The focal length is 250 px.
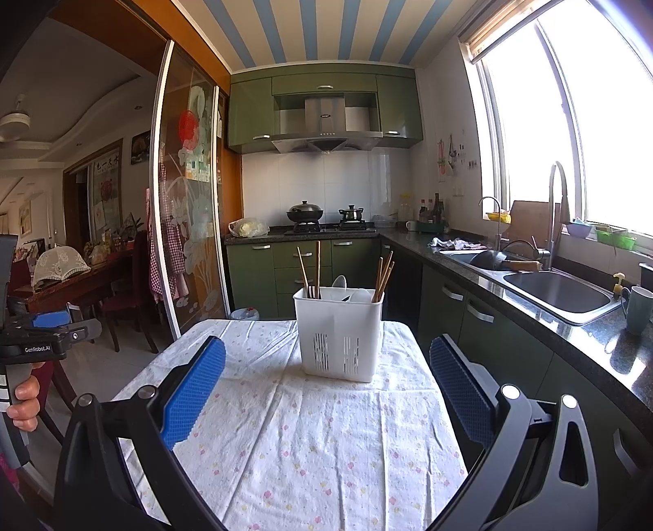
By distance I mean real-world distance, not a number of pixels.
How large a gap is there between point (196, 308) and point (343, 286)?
140.3cm

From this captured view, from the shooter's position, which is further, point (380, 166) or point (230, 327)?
point (380, 166)

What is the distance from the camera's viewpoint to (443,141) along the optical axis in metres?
1.725

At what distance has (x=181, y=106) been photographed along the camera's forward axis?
1164mm

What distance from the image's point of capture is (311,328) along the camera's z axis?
0.420 m

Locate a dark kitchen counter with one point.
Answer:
(543, 323)

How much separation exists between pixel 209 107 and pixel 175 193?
35.82 inches

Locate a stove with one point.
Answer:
[323,227]

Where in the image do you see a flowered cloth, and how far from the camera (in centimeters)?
(310, 441), 29.3 centimeters

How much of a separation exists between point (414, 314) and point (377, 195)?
1.552 meters

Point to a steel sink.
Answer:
(559, 291)

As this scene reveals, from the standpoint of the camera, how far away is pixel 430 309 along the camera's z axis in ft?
3.425

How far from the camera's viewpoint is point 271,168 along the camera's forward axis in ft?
7.824

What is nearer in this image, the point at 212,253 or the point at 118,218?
the point at 212,253

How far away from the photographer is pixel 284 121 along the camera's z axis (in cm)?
225.8

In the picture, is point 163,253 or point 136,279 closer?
point 163,253

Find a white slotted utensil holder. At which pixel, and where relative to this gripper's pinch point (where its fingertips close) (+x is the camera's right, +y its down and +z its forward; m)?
(339,333), offset (0.023, 0.068, 0.275)

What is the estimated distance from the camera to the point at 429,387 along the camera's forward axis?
38.3 cm

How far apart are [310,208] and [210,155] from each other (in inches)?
38.07

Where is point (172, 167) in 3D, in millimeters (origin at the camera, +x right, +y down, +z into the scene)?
(-899, -602, 1196)

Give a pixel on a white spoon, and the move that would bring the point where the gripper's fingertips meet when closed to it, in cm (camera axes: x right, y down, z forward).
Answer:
(340, 282), offset (2.7, -1.4, 32.7)

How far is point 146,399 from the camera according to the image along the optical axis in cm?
6.0

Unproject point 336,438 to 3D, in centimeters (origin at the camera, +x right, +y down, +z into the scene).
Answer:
(1.6, 23.8, 29.7)
